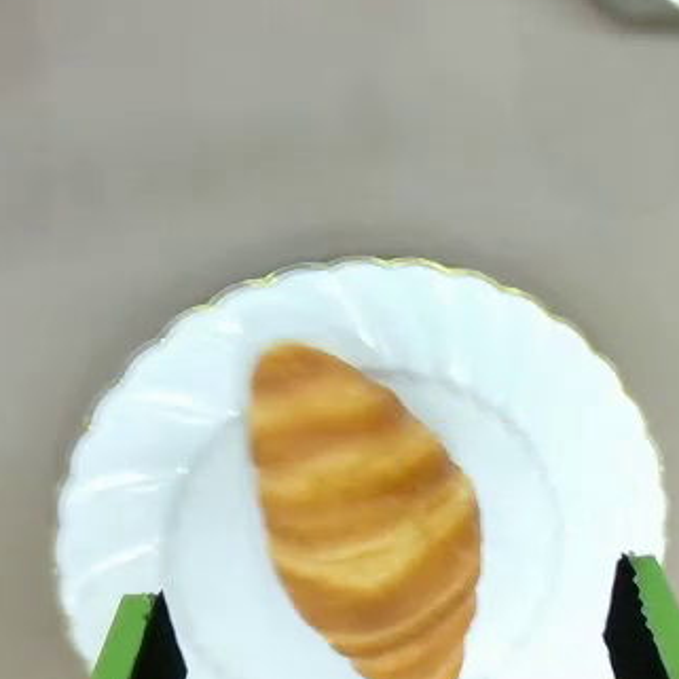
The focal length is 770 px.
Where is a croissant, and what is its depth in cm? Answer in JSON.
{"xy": [366, 504], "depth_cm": 22.8}
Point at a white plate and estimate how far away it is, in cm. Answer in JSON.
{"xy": [531, 413], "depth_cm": 25.8}
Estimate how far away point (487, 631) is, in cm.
28.2
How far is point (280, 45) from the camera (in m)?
0.24
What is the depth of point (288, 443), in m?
0.23
